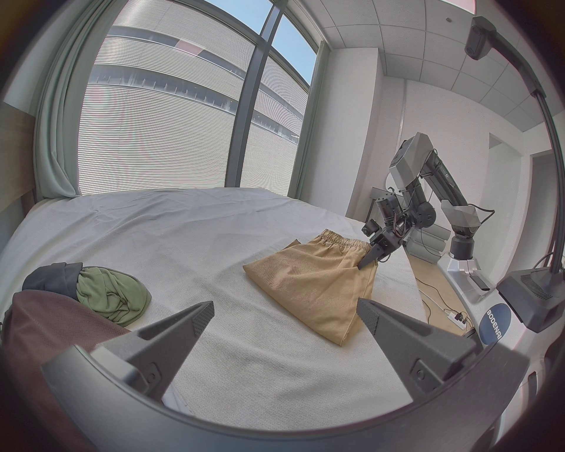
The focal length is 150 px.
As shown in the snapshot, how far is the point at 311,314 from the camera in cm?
23.2

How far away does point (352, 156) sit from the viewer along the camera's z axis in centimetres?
175.7

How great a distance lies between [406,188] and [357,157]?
5.705 feet

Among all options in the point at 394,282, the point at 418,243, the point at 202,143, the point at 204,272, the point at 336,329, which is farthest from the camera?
the point at 418,243

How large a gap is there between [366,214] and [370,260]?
91.79 inches

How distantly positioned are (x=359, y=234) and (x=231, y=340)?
771 mm

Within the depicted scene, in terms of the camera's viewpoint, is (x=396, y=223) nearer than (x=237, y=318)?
No

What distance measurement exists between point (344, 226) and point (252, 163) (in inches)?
46.50

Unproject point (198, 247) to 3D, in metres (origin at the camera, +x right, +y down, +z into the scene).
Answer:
(-0.220, 0.056, 0.366)

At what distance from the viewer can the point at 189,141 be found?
1.007 metres

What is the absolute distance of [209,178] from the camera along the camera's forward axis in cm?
130.2

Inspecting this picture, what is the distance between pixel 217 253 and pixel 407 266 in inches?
28.50

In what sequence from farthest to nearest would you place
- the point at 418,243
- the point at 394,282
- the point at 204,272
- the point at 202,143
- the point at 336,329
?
1. the point at 418,243
2. the point at 202,143
3. the point at 394,282
4. the point at 204,272
5. the point at 336,329

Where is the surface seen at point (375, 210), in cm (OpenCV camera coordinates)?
(151.8, -25.7, 221.9)

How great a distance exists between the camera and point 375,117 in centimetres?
174.5

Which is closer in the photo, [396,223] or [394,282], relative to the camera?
[396,223]

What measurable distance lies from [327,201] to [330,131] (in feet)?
3.170

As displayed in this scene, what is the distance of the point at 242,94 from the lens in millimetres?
1170

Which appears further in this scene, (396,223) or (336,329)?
(396,223)

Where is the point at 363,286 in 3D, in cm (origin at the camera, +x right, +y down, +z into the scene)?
(16.4, 12.0, 27.0)

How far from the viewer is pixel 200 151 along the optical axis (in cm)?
112.6

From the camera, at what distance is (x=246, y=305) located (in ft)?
0.806

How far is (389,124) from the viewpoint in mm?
1853
